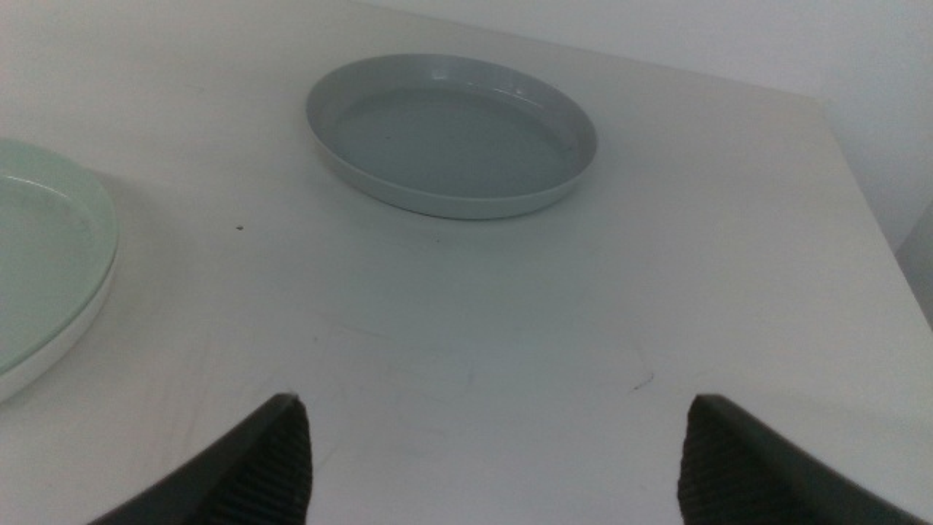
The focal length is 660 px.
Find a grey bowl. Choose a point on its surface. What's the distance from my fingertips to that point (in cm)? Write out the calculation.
Where the fingertips would meet: pixel (497, 443), depth ≈ 11.9 cm
Grey bowl: pixel (448, 133), depth ≈ 43.8 cm
Ahead = object depth - fingertip depth = 43.8 - 11.9 = 31.9 cm
Right of the fingertips ≈ -1.3 cm
Down from the fingertips ≈ -12.0 cm
Straight-line distance = sqrt(ahead^2 + right^2 + down^2) = sqrt(31.9^2 + (-1.3)^2 + (-12.0)^2) = 34.1 cm
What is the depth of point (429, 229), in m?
0.358
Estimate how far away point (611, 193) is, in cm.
41.1
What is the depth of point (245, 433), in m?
0.097
